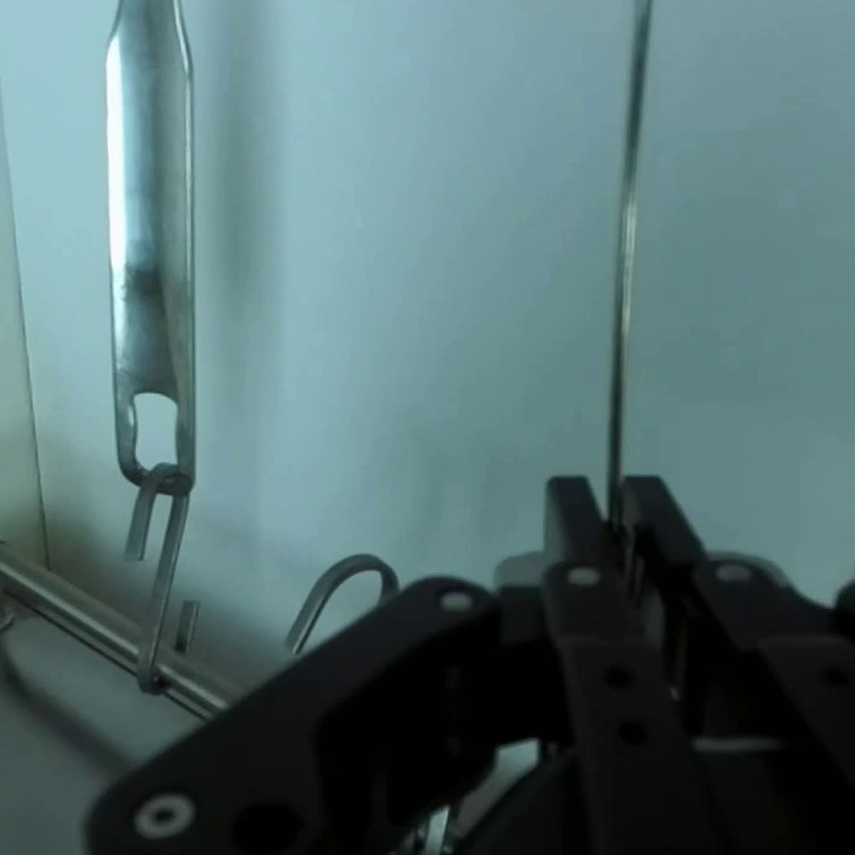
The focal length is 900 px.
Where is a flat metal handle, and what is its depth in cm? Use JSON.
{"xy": [148, 219], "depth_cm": 21.3}
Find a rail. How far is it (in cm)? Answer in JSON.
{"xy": [69, 605], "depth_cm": 30.0}
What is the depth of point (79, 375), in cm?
37.5
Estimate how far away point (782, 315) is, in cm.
20.0
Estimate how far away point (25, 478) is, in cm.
41.1
